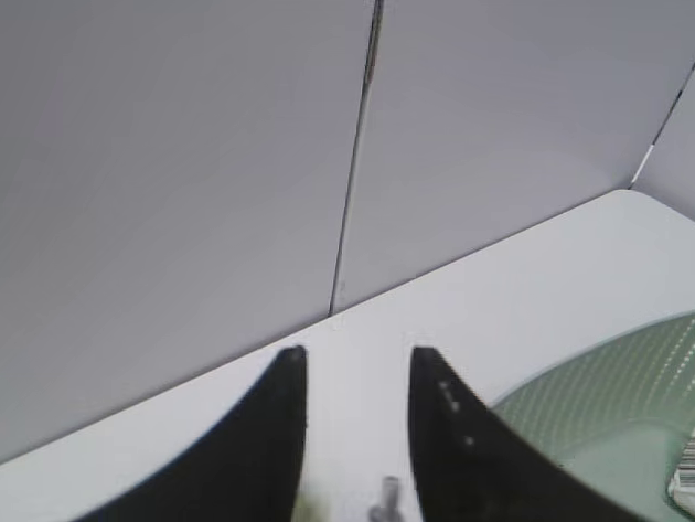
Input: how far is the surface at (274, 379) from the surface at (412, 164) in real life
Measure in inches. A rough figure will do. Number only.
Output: 10
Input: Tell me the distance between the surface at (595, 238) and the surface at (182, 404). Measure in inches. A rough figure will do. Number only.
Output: 15
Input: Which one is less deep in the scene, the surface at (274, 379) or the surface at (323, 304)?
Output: surface at (274, 379)
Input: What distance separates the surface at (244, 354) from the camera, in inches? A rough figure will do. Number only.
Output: 14
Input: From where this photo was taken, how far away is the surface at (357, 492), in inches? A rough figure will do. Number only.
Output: 12
